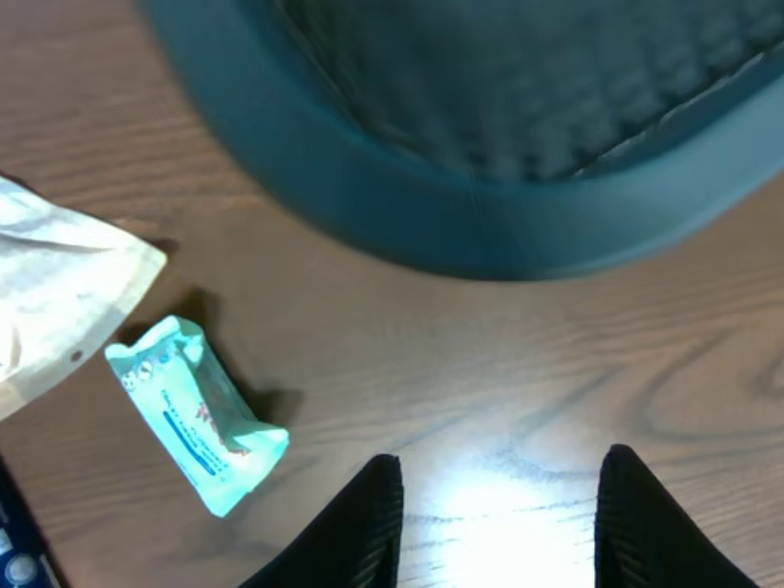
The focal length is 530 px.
Need the teal snack pack's length.
Options: 0.058 m | 0.240 m | 0.118 m
0.118 m
